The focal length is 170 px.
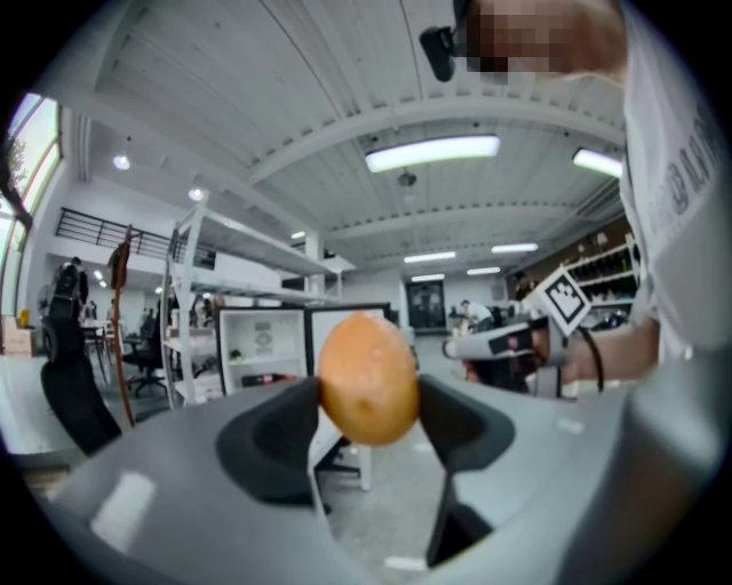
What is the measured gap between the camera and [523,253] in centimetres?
451.0

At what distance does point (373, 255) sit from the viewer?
15.882ft

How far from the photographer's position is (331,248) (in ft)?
11.804

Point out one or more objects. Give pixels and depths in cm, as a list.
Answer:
- orange (367, 378): 8.3 cm

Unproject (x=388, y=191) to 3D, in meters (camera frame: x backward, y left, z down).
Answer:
(-2.232, -0.296, -1.433)

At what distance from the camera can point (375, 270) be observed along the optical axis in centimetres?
559.0

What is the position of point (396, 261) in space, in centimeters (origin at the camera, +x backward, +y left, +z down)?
(-492.2, -83.9, -90.7)

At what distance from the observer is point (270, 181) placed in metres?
1.799

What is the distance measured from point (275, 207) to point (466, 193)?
8.963 feet

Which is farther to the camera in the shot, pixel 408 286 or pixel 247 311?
pixel 408 286

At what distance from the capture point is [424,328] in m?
5.367

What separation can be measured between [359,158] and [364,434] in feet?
7.239

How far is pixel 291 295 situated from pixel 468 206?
2.999 meters

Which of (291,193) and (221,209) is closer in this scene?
(291,193)

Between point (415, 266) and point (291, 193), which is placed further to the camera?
point (415, 266)

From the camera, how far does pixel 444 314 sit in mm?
5353

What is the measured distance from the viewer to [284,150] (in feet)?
4.352

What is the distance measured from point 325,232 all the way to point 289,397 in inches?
134.46
